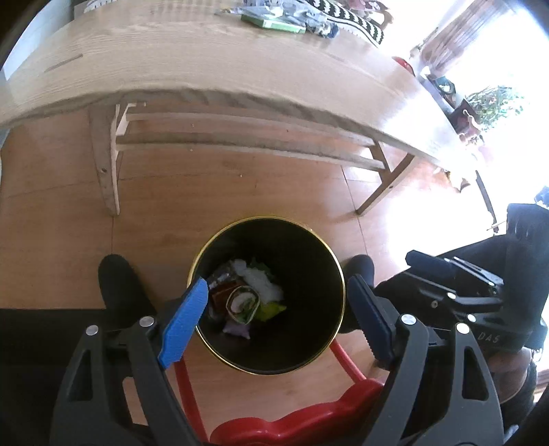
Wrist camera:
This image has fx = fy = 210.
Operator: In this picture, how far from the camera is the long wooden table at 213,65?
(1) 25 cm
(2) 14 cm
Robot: 2
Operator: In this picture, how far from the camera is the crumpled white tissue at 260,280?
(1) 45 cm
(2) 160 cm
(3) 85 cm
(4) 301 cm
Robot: 1
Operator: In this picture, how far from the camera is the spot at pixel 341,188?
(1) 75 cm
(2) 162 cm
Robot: 1
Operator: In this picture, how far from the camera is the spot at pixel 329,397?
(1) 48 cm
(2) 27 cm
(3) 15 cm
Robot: 1
